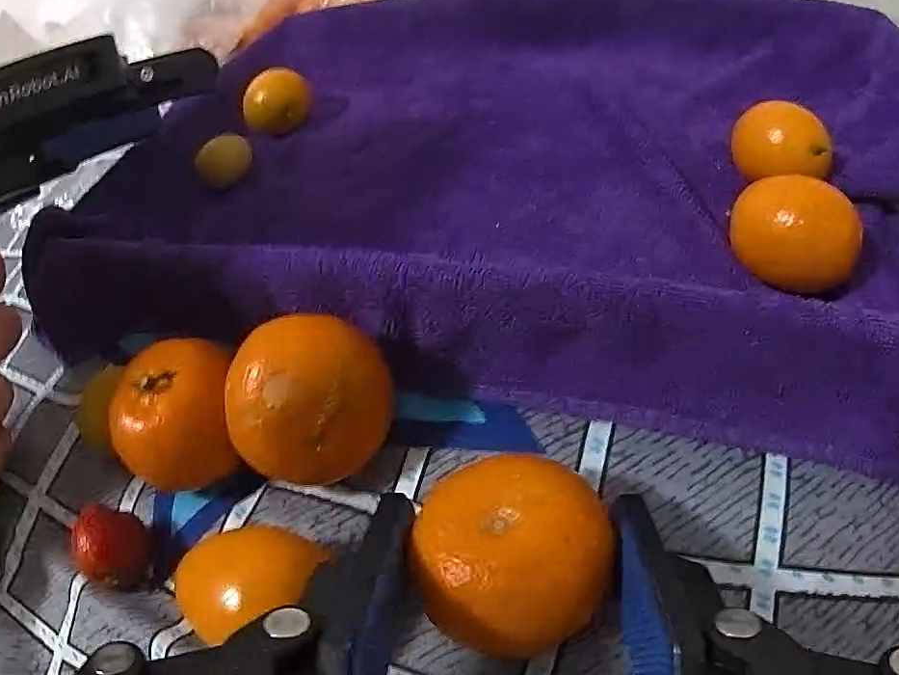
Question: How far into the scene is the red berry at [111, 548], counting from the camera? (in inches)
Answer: Looks like 4.8 in.

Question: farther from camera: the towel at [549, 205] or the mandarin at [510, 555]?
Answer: The towel is deeper.

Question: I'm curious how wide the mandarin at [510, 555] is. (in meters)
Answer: That'd be about 0.037 m.

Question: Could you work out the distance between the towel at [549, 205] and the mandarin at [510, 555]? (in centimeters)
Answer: It comes to 12.5 cm.

